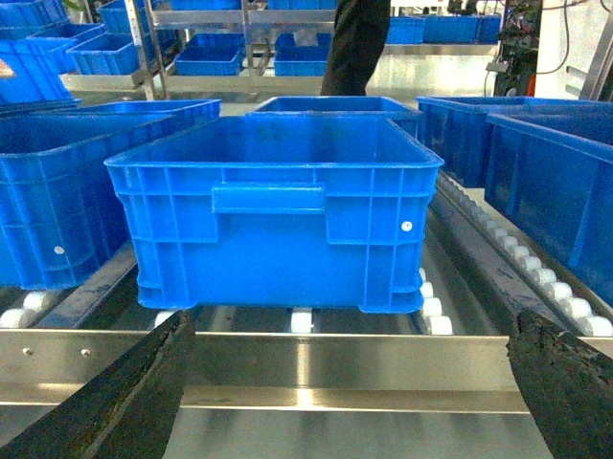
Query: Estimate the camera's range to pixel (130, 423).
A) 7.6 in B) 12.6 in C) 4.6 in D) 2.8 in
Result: D)
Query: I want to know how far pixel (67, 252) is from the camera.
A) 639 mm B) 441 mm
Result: B)
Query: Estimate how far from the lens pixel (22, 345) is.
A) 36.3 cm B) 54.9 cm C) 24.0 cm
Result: A)
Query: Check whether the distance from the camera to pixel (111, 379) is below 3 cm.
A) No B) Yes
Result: A)
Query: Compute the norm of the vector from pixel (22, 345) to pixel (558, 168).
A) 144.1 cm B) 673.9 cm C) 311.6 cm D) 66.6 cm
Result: D)
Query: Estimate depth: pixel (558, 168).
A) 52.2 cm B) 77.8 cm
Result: A)
